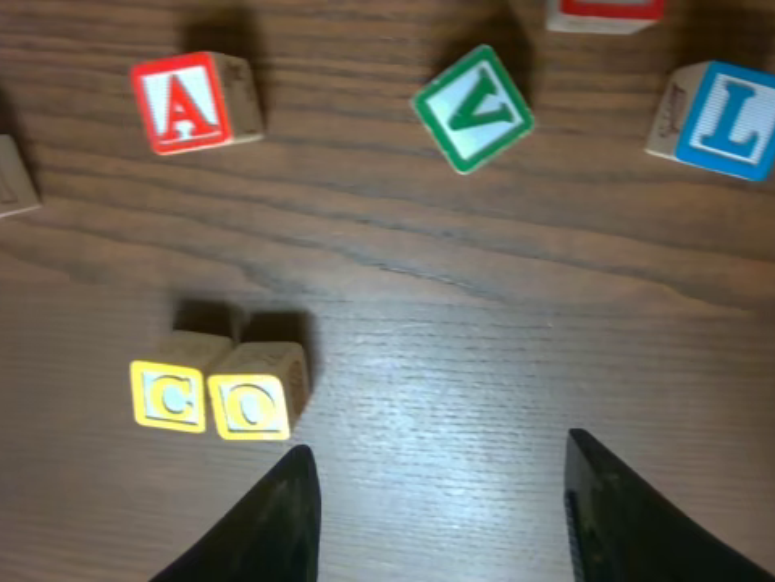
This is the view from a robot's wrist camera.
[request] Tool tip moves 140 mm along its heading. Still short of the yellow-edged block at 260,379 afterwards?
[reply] Nope.
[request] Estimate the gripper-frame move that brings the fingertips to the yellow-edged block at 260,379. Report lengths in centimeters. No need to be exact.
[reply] 6 left, 4 down and 10 forward
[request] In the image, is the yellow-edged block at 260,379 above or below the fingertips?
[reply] Above.
